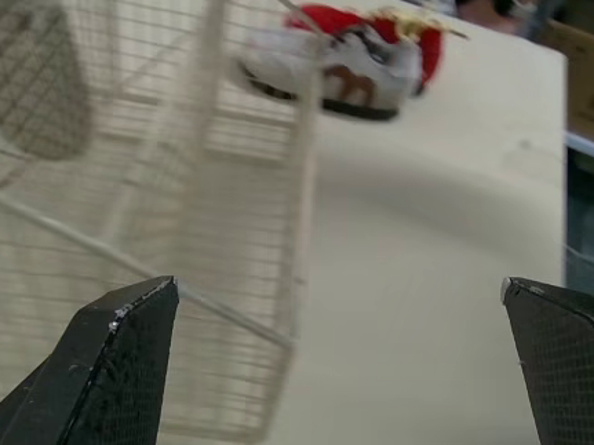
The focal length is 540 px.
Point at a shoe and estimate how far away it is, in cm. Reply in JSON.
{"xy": [370, 73], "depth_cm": 46.8}
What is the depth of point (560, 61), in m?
0.68
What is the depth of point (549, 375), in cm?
8.7
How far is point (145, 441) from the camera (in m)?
0.08
